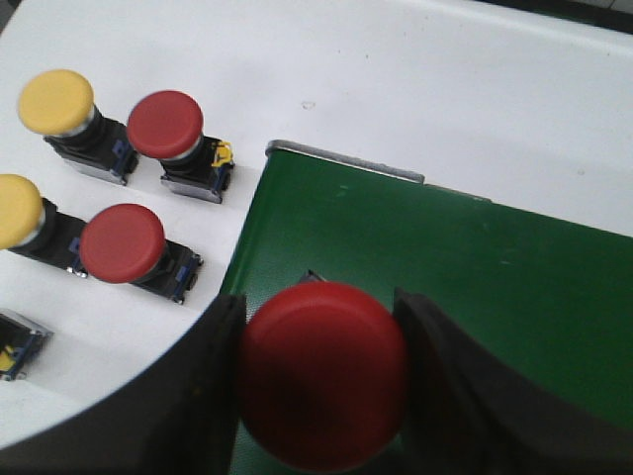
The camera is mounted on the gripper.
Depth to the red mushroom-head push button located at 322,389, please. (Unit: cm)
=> It's 10.2 centimeters away.
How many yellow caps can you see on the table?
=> Two yellow caps.
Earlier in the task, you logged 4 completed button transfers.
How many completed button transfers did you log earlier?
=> 4 transfers
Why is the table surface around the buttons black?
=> It isn't black; it's white.
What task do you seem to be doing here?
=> I seem to be moving a red-capped push button into or out of a green container.
